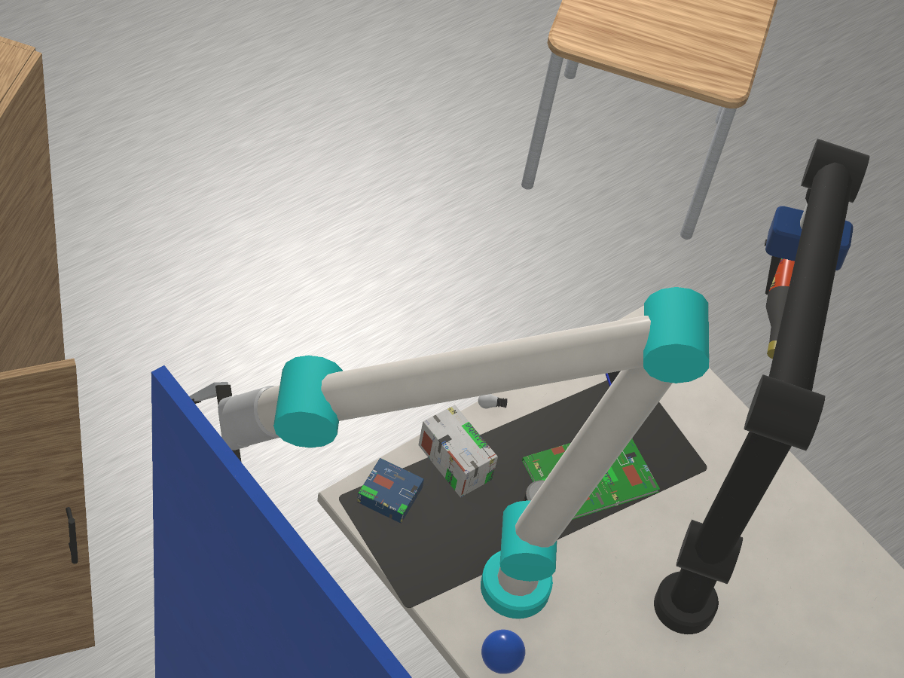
What distance separates the ball near (503,652) from the camera (feet)? Just the number.
9.3
Compare the surface at (632,444) with the surface at (826,264): which one is closer to the camera?
surface at (826,264)
When you look at this picture and think about how far things are from the camera, which would you say is nearer, the box near (390,490) or the surface at (581,29)?
box near (390,490)
Estimate how far the surface at (632,444) lies from the ball near (503,652) in the physical scene. [feet] Just the number.
1.6
What's the range from the camera to the bulb near (492,401) (feet)? Just the number.
10.3
Compare the surface at (462,486) with the surface at (664,83): which one is closer to the camera?
surface at (462,486)
Any idea how far the bulb near (492,401) is from the box near (390,490) (feet)? Just the number.
0.8
